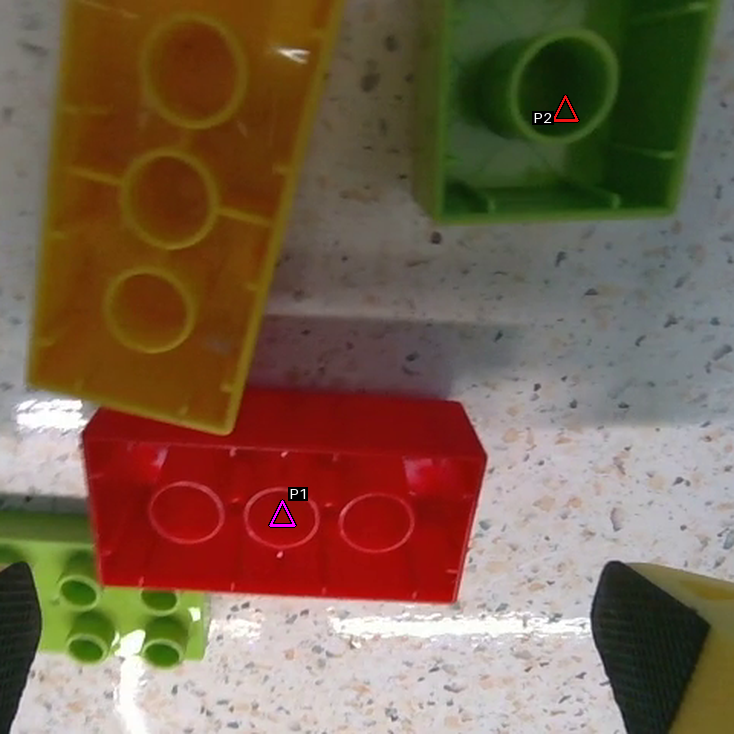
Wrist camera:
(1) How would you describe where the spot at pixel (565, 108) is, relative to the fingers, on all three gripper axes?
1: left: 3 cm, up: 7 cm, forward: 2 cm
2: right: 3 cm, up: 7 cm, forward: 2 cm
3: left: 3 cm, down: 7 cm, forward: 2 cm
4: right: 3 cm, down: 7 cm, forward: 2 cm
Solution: 2: right: 3 cm, up: 7 cm, forward: 2 cm
